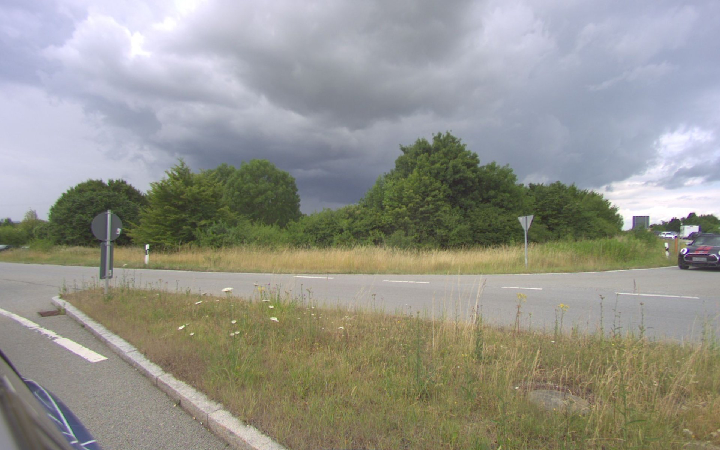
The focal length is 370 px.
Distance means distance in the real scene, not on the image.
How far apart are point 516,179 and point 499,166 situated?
8.27 ft

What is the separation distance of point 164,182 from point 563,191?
111ft

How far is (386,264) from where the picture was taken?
16.8m

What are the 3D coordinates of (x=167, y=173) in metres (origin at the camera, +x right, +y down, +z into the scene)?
(-13.26, -3.47, 26.50)

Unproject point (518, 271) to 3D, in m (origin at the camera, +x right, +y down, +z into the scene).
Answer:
(6.33, 1.80, 14.46)

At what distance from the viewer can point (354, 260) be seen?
17.0 meters

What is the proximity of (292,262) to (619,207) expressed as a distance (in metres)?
33.5

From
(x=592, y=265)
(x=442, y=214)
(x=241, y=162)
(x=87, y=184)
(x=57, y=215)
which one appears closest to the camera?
(x=592, y=265)

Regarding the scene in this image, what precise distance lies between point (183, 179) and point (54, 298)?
68.1ft

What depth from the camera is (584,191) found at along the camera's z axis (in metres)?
46.2

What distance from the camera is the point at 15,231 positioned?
70935 mm

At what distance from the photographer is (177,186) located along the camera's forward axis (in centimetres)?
2508

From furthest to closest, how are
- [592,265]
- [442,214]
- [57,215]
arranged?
[57,215]
[442,214]
[592,265]

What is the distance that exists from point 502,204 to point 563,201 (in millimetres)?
8852

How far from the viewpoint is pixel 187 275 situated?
1384 centimetres

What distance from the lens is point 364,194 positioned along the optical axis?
31.3 m

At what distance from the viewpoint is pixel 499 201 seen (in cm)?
2976

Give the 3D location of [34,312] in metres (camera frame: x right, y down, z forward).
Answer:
(-5.61, 1.51, 6.56)

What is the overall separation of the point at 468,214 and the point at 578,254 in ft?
33.0

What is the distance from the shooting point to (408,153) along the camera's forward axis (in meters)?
34.7

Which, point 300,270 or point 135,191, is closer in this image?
point 300,270

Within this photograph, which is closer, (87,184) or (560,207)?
(560,207)

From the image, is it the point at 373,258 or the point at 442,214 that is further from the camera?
the point at 442,214
